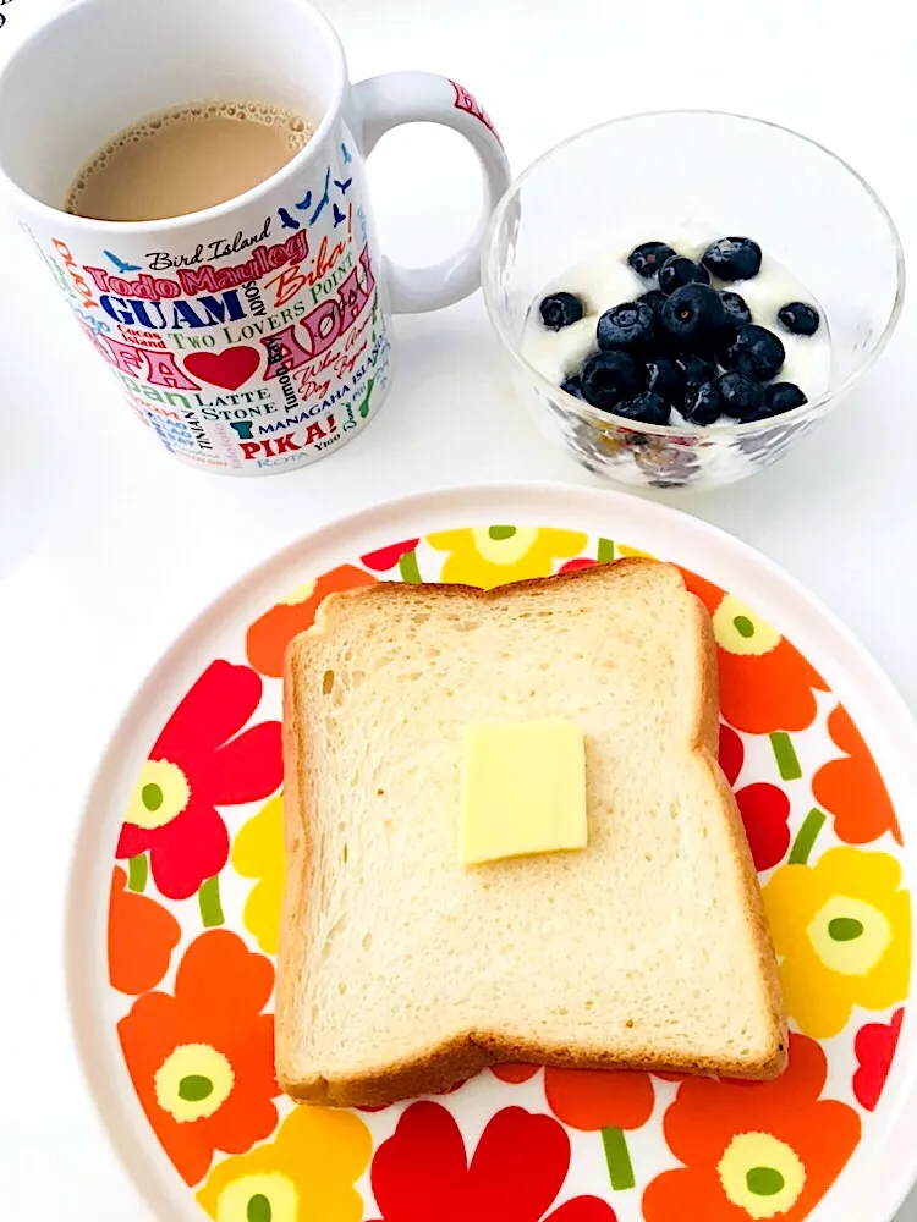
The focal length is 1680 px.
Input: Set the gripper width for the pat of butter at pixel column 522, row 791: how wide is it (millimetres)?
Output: Roughly 33 millimetres
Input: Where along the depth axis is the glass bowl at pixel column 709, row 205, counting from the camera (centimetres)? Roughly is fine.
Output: Roughly 50 centimetres
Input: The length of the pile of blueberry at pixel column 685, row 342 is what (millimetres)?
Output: Roughly 72 millimetres
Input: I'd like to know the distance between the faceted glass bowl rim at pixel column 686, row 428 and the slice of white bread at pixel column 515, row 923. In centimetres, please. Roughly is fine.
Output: Roughly 13 centimetres
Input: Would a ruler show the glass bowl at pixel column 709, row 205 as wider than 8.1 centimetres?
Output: Yes
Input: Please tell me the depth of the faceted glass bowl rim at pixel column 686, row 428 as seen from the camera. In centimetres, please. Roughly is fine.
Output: Roughly 43 centimetres
